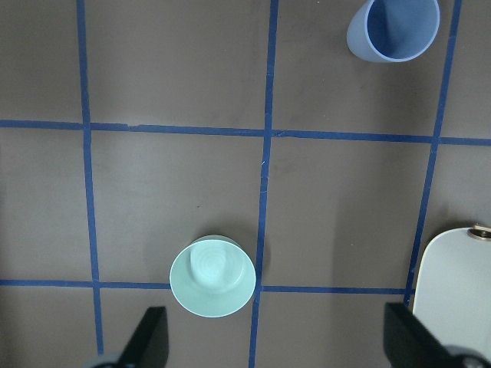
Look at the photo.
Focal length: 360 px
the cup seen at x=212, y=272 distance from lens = 53cm
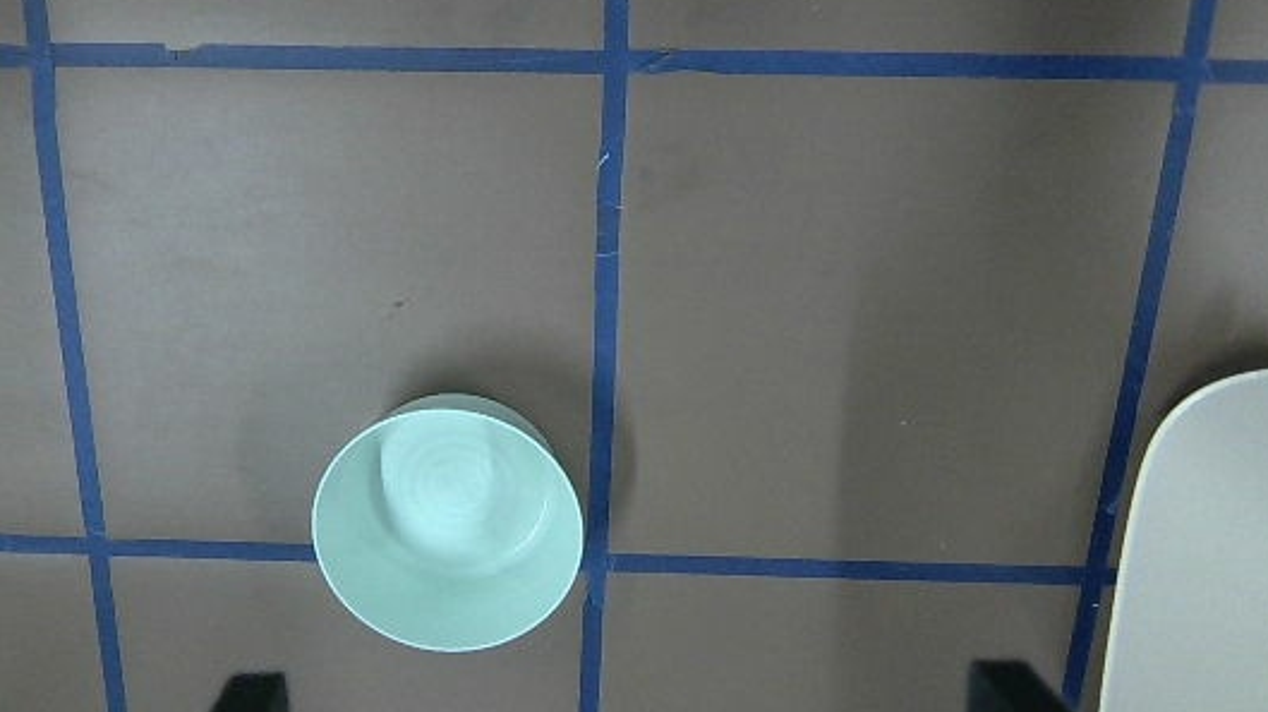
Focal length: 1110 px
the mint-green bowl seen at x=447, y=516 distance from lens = 53cm
